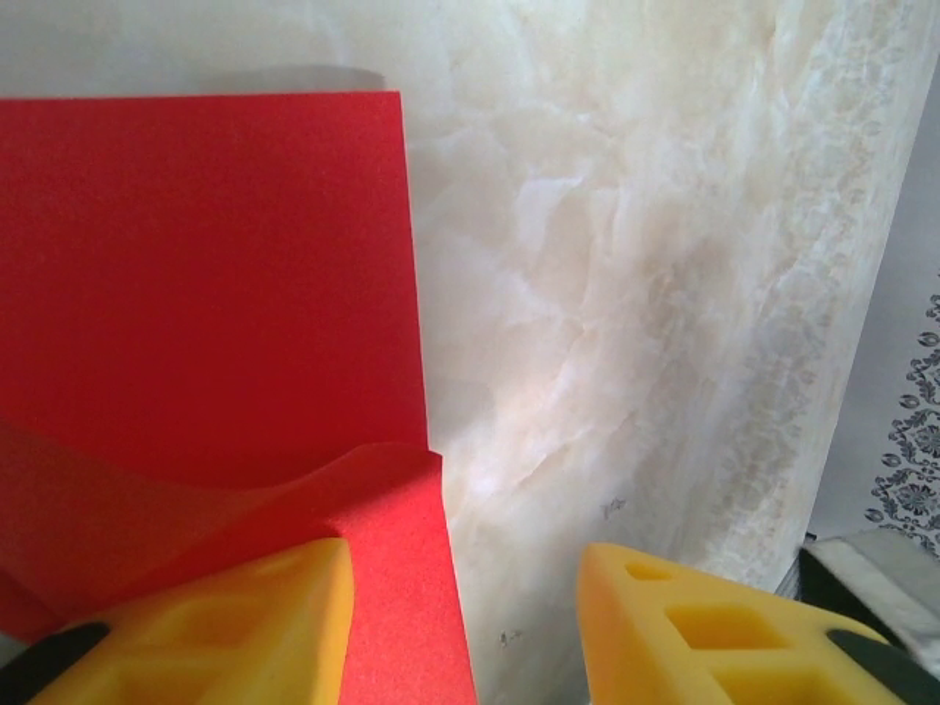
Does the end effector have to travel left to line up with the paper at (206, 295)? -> Yes
